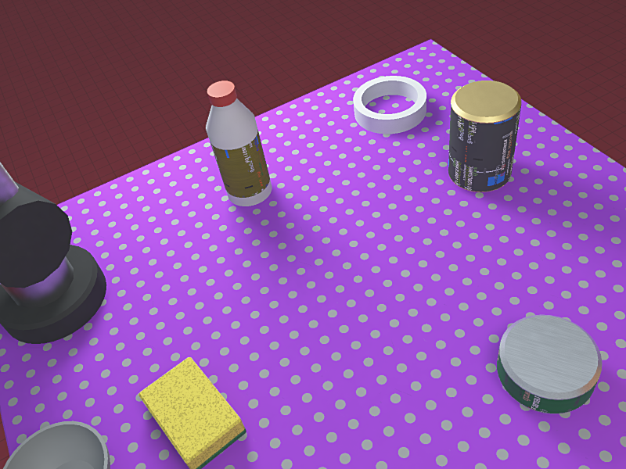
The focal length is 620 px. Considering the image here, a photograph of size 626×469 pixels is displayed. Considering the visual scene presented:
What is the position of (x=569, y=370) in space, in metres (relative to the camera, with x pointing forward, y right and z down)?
(0.527, 0.218, 0.116)

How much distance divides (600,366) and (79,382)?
0.49 metres

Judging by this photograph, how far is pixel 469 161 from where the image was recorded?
695 mm

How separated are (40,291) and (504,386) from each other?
467 millimetres

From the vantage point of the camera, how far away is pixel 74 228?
779mm

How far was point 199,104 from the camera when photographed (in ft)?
7.45

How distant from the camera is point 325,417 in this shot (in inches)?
22.24

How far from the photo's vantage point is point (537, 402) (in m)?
0.53

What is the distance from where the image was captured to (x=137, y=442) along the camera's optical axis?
57.3cm

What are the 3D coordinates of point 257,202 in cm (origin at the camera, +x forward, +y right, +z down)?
(76.4, -6.9, -3.9)

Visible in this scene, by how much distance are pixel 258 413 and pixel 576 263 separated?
0.36 meters

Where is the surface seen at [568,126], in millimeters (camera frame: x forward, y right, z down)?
(1928, 796, -337)

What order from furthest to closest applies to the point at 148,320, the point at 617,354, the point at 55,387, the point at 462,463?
the point at 148,320 > the point at 55,387 > the point at 617,354 > the point at 462,463

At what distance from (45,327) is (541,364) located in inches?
19.13

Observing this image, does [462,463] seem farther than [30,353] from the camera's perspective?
No

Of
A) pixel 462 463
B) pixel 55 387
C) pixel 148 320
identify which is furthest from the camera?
pixel 148 320

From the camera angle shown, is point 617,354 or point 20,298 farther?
point 20,298

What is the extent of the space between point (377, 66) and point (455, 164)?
0.923ft

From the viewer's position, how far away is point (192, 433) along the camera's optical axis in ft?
1.78

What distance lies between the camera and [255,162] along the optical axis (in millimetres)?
724

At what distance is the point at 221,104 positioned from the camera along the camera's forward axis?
2.193 ft

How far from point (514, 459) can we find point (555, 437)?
4.2 cm
